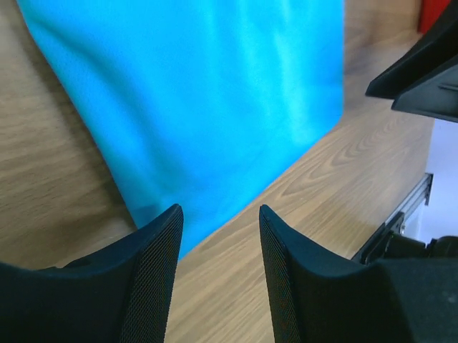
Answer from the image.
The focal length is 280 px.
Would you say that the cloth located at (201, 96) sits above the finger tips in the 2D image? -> yes
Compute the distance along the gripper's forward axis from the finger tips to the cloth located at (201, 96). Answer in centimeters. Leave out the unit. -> 5.1
